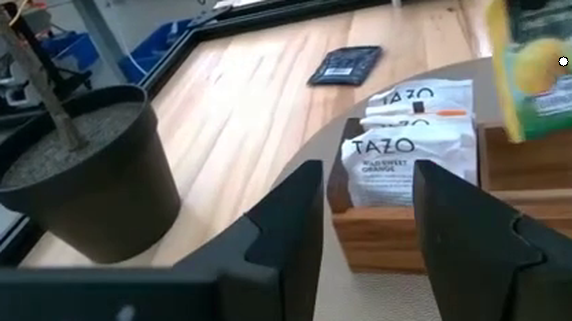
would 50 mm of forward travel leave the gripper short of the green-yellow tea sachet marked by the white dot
yes
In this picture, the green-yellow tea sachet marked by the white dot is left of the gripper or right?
right
